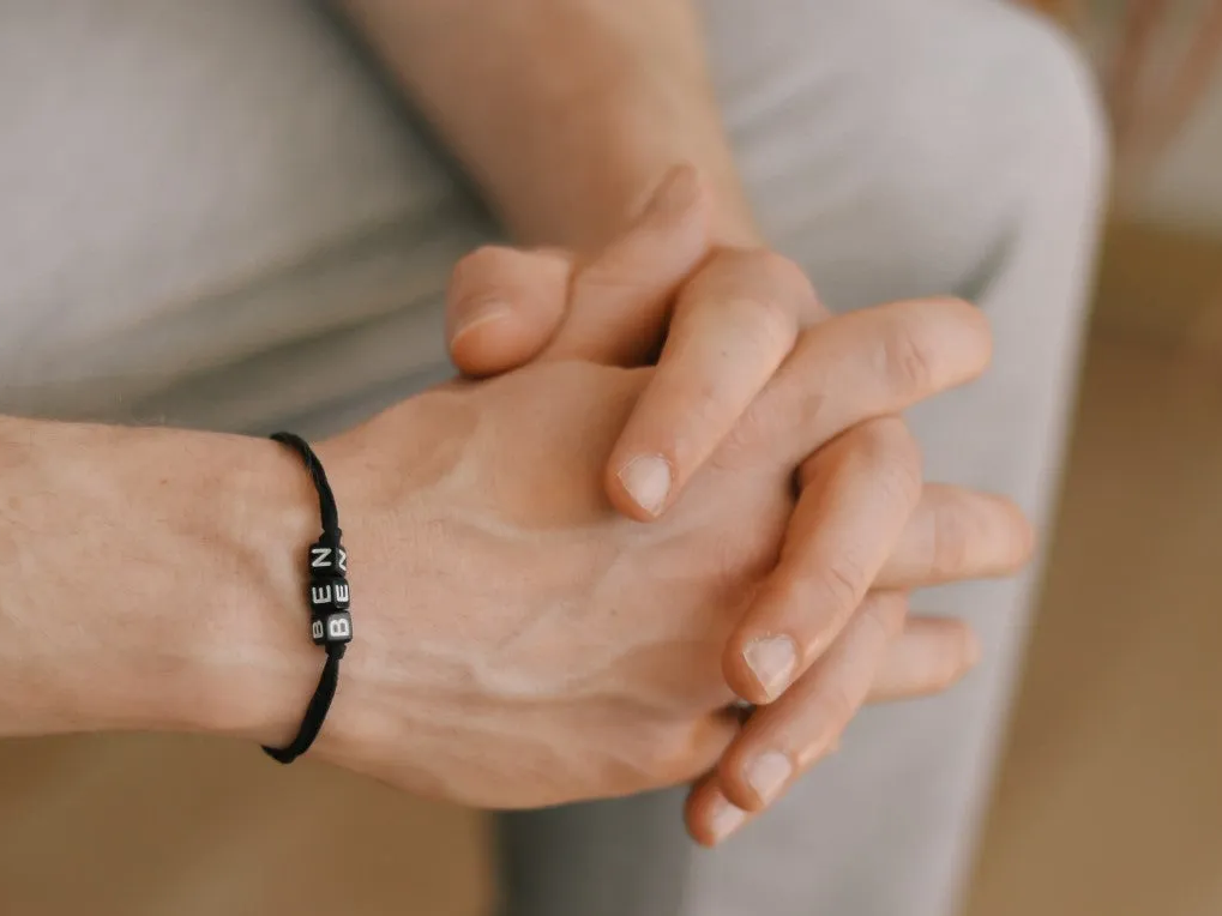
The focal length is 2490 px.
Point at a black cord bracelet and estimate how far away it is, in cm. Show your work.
Pixel: (323, 602)
Edges: (305, 441), (305, 749)
Size in pixels = 749 - 441 = 308 px
Physical size ≈ 6.2 cm
Distance from the camera = focal length × physical size / size in pixels = 2490 × 6.2 / 308 = 50.1 cm
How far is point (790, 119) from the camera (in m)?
0.62
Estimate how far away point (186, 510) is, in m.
0.49
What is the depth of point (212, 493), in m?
0.50
